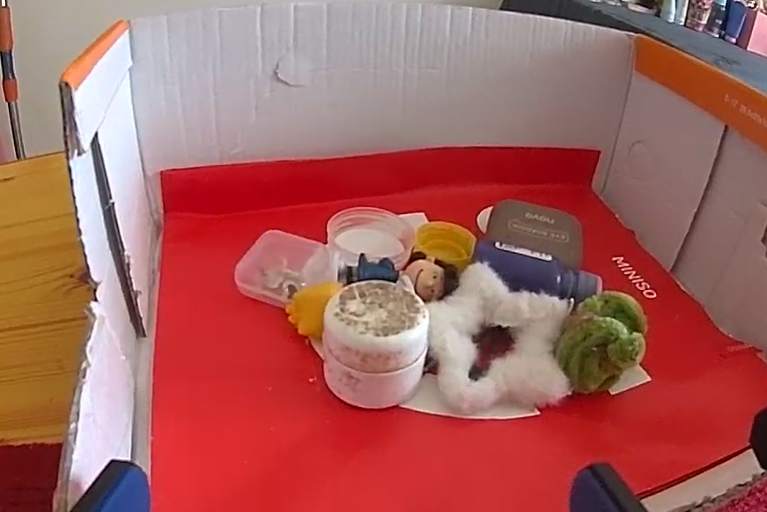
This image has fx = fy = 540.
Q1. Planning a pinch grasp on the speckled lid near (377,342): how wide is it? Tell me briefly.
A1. The speckled lid near (377,342): about 34 mm.

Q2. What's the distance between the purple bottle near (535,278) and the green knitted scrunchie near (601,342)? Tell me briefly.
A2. roughly 41 mm

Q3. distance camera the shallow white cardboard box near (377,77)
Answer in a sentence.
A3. The camera is 246 mm from the shallow white cardboard box near (377,77).

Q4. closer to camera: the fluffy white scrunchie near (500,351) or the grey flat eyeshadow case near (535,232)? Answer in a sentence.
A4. That's the fluffy white scrunchie.

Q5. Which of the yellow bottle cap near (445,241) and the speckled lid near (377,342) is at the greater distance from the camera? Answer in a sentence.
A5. I'd go with the yellow bottle cap.

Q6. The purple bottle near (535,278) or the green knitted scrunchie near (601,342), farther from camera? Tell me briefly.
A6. The purple bottle, by depth.

